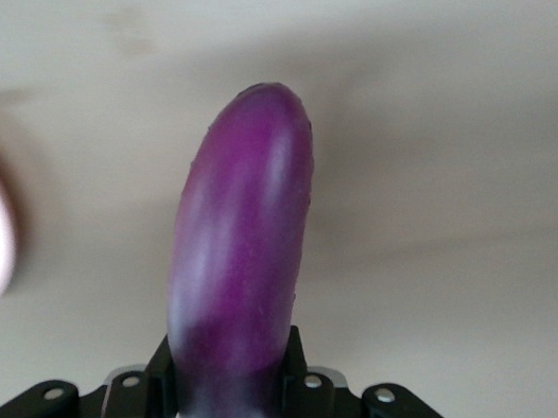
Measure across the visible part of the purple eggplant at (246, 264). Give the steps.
Actual span ~ 3.7 cm
Opposite edges: (173, 254), (297, 272)
Apparent span = sqrt((297 - 173)**2 + (272 - 254)**2) = 125 px
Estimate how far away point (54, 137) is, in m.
0.284
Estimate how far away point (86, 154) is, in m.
0.286
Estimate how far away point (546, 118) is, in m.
0.242
